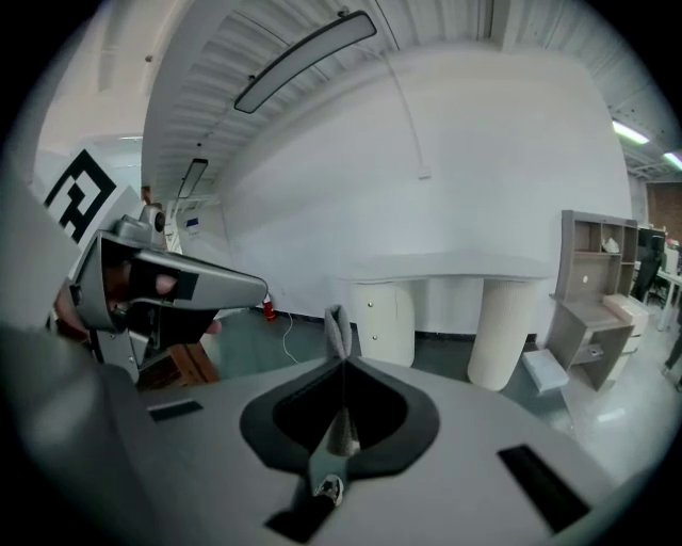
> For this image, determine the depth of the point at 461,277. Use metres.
0.595 m.
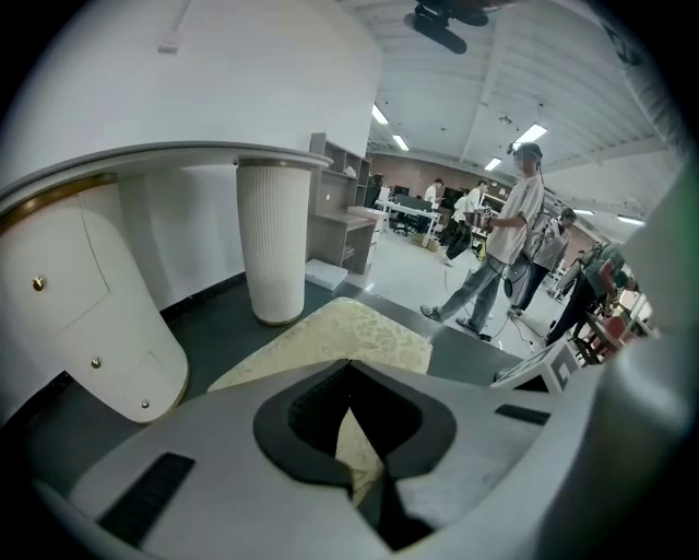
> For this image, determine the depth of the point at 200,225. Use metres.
0.664 m.
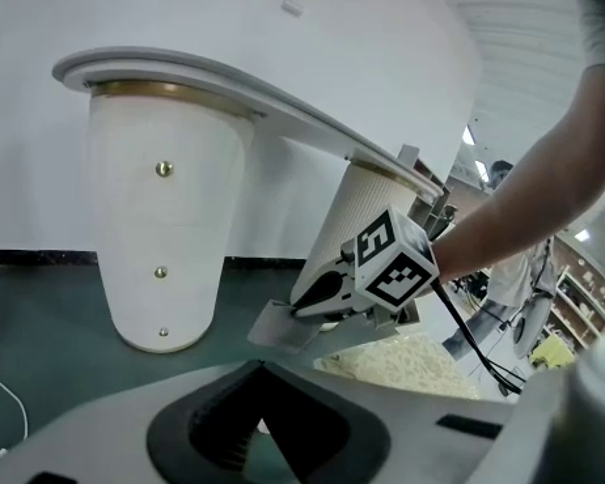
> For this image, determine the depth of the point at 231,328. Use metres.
0.724 m.
